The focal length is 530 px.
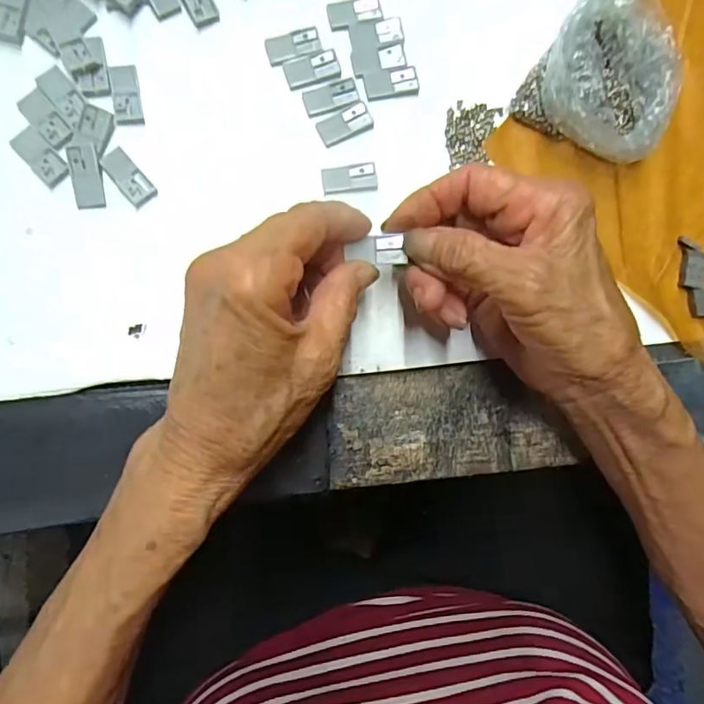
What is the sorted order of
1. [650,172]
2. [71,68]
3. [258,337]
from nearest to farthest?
[258,337] → [71,68] → [650,172]

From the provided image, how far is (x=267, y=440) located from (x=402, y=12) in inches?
9.19

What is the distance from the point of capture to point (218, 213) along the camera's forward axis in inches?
10.28

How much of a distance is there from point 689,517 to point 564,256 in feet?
0.446

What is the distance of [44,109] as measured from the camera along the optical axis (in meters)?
0.249

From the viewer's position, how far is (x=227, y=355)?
0.178 metres

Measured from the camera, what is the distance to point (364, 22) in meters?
0.277

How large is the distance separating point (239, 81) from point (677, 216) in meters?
0.250

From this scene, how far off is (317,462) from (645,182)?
0.778ft

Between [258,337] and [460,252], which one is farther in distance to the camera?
[460,252]

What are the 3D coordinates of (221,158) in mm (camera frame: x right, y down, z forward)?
(-65, -96, 264)

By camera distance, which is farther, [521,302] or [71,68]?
[71,68]

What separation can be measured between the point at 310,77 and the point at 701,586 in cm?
31.7

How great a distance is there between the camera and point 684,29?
1.007 feet

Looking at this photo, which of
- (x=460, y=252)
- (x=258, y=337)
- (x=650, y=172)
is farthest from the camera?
(x=650, y=172)

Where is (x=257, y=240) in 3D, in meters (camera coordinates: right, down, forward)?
(-0.034, -0.040, 0.190)

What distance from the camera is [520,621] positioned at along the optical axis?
276 millimetres

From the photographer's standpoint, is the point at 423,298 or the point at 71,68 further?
the point at 71,68

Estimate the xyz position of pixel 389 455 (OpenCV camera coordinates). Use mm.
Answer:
(19, 52, 268)

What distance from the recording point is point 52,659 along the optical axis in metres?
0.191

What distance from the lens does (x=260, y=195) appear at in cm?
26.5

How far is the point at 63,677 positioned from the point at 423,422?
0.181 m

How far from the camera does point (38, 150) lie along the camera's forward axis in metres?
0.247
